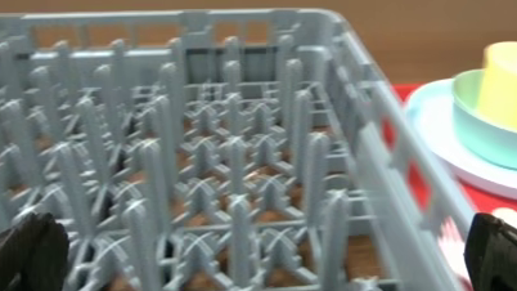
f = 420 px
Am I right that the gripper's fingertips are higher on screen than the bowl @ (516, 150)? no
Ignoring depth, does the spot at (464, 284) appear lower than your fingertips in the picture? yes
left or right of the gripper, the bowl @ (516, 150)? right
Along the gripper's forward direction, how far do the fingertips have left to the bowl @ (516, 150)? 21.7 centimetres
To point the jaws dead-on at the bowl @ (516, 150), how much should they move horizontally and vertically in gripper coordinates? 20.8 centimetres to the right, 12.7 centimetres down
